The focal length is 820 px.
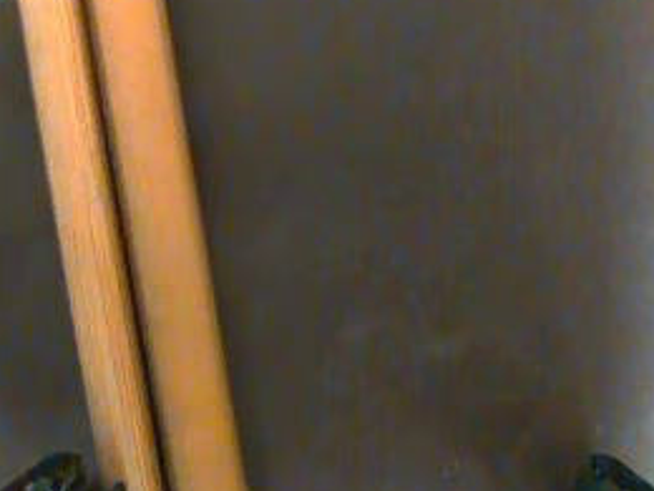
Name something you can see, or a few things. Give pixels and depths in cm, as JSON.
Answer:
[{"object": "wooden chopsticks", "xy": [127, 192], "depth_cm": 9.4}]

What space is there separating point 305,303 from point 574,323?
0.032 meters

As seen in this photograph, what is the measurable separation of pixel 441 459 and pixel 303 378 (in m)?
0.019

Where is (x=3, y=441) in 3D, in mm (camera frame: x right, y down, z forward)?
(-40, 24, 102)

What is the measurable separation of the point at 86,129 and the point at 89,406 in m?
0.033

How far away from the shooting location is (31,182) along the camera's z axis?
9.8 cm

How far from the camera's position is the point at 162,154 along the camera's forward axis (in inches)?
3.68

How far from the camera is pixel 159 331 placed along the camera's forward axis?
0.096 meters

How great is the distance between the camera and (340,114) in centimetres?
9.5

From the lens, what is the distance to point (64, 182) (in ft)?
0.309

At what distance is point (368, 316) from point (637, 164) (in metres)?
0.036

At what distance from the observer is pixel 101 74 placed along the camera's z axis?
0.093 m

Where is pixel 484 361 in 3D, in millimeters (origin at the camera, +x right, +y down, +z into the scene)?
(19, 14, 98)

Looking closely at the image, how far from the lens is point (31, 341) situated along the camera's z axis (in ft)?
0.329

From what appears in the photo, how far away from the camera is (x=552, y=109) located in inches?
3.72
